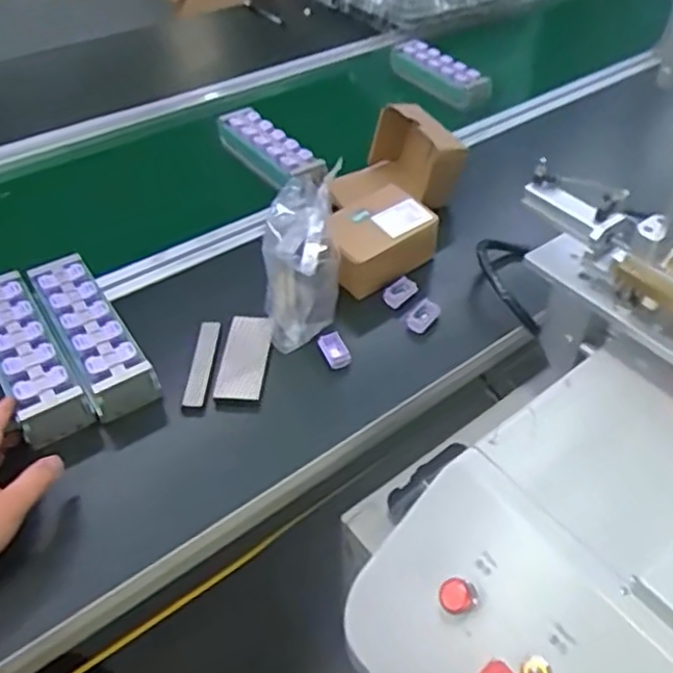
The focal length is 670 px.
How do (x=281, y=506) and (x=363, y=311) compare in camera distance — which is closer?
(x=281, y=506)

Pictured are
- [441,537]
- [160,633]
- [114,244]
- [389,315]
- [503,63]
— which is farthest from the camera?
[503,63]

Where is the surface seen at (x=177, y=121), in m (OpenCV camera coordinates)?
(-0.240, -0.327, 1.014)

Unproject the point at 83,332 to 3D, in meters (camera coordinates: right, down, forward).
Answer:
(-0.233, -0.005, 0.638)

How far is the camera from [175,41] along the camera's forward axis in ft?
4.057

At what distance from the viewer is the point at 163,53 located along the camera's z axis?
1.243m

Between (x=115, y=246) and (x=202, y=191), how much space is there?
15.0 cm

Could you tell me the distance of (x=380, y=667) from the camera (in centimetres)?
52.6

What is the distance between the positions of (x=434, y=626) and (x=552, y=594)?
0.093 metres

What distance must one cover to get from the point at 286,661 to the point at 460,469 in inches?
29.09

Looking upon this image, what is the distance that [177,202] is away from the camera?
1022 millimetres

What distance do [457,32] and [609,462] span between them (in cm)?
107.4

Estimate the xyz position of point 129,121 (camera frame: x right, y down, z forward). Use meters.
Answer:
(-0.313, -0.328, 1.019)

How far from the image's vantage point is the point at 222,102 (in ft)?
3.441

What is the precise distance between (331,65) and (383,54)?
0.094 m

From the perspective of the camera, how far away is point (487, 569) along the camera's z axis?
0.510 metres

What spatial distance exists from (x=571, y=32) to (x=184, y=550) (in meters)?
1.389

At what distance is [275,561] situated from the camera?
114.0 centimetres

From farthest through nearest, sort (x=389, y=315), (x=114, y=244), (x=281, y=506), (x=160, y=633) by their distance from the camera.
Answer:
1. (x=160, y=633)
2. (x=114, y=244)
3. (x=389, y=315)
4. (x=281, y=506)

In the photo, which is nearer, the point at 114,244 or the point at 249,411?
the point at 249,411

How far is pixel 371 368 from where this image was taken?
2.256 feet

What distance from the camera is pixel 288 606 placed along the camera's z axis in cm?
113.7

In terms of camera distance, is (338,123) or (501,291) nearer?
(501,291)
